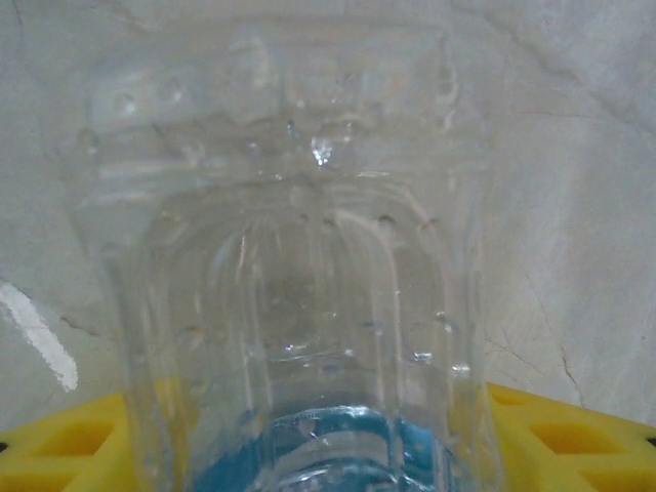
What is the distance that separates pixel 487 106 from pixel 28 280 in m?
0.121

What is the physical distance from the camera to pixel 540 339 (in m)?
0.125

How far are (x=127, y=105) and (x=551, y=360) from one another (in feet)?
0.455

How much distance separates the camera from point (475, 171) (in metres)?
0.112

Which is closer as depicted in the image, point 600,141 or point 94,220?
point 94,220

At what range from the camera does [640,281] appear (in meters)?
0.135

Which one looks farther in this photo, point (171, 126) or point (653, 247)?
point (653, 247)

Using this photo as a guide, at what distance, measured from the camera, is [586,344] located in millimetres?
130

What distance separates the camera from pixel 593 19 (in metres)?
0.119

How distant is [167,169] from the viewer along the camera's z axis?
0.286ft

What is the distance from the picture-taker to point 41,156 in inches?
3.26

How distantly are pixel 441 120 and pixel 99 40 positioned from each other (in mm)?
83

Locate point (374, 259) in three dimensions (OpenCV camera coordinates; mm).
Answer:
(13, 3, 102)

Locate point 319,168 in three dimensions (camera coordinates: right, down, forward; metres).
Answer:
(-0.001, -0.019, 0.095)

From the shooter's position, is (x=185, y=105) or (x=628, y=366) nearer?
(x=185, y=105)

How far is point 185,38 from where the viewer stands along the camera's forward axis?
0.088 meters

